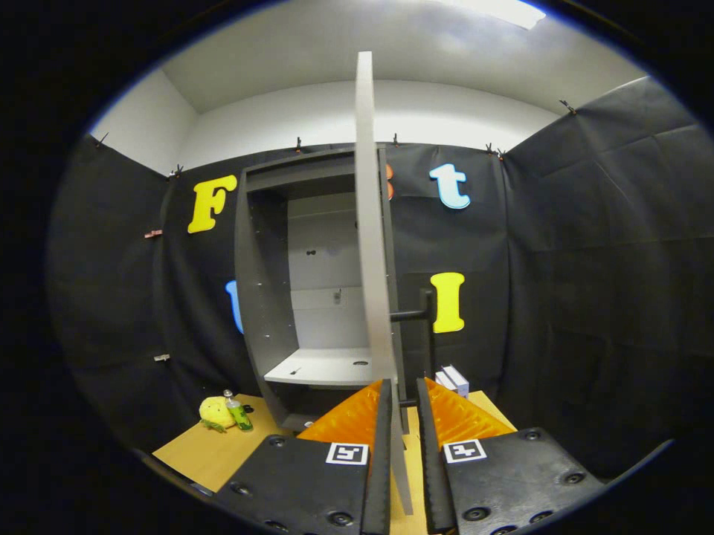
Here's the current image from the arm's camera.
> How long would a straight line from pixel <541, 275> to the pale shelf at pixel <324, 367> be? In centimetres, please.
Straight line: 88.4 cm.
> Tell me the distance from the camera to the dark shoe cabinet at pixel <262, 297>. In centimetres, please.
65.1 cm or so.
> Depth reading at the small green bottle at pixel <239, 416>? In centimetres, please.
57.9 cm, roughly.
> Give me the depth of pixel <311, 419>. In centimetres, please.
Close to 57.1 cm.
